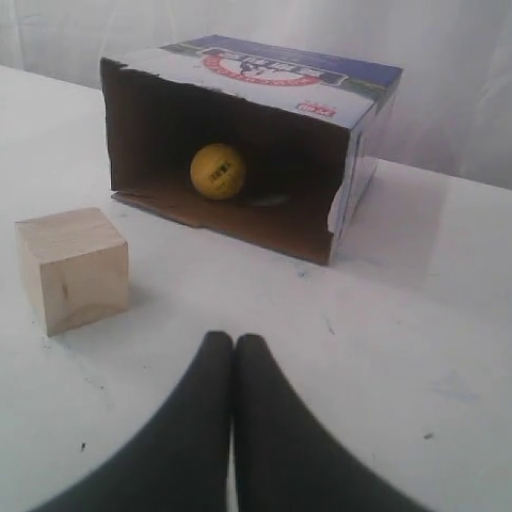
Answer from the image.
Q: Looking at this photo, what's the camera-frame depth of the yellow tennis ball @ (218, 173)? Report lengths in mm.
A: approx. 522 millimetres
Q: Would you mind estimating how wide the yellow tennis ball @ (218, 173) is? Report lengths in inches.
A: approx. 2.2 inches
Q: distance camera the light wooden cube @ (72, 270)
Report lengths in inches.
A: approx. 13.9 inches
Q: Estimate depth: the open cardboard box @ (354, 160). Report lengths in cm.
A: approx. 44.4 centimetres
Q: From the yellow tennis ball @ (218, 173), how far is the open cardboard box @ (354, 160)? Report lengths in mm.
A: approx. 141 millimetres
